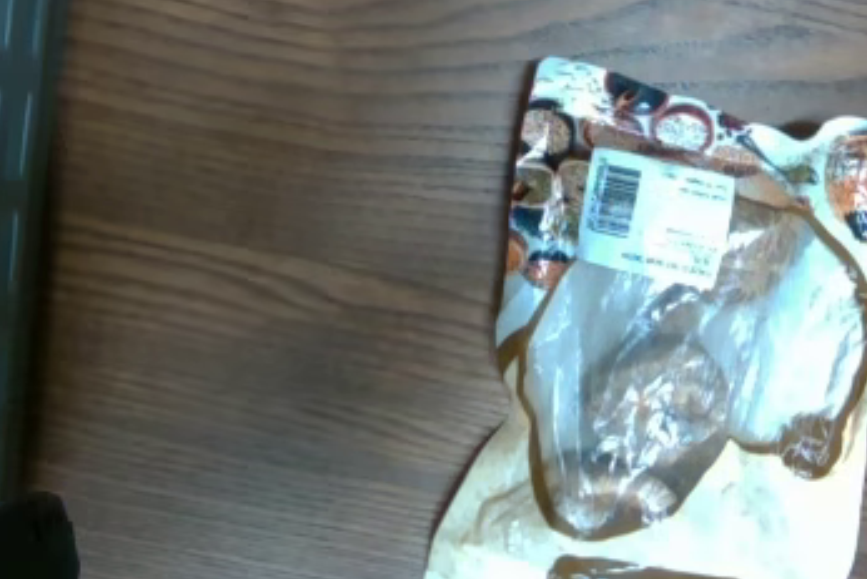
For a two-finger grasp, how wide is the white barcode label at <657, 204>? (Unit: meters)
I'd estimate 0.048 m.
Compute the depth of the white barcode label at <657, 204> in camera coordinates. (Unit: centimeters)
Close to 27.4 cm.
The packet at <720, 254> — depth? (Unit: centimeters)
Its depth is about 27.7 cm.
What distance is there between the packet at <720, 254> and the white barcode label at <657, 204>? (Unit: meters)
roughly 0.028 m
